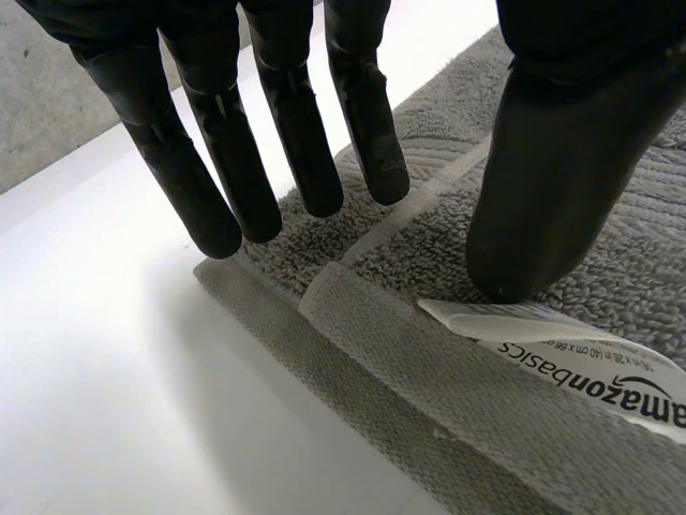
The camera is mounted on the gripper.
The camera is separated from the spot at pixel x=118, y=143 by 17.7 inches.
The scene depth at the spot at pixel x=25, y=17 is 16.8 inches.
The depth of the spot at pixel x=12, y=146 is 17.8 inches.
From the lens, the spot at pixel x=73, y=118 is about 18.8 inches away.
As far as I can tell, the spot at pixel x=70, y=134 is 18.9 inches from the camera.
The camera sees the spot at pixel x=73, y=174 at a depth of 16.7 inches.
